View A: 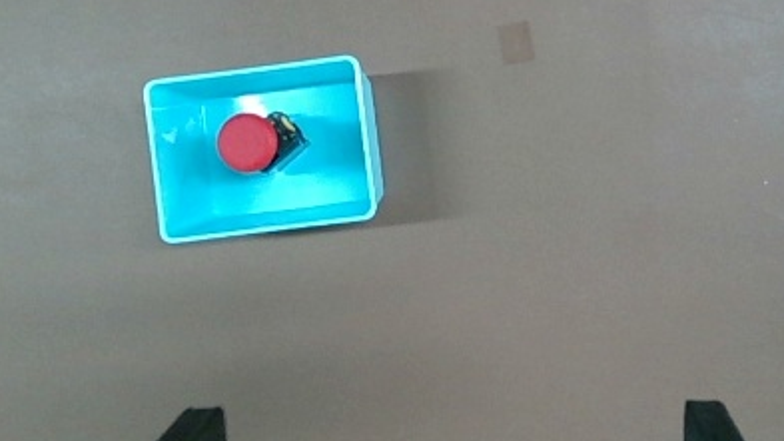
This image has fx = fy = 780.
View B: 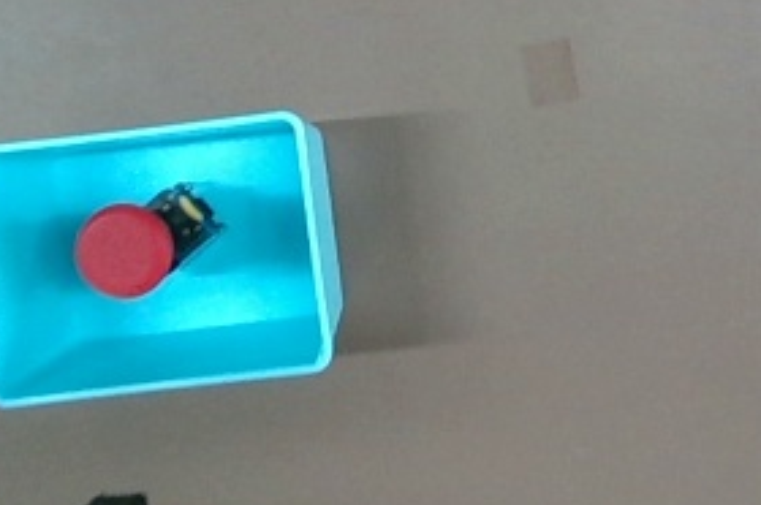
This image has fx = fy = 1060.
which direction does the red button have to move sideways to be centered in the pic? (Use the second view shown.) right
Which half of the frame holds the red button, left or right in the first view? left
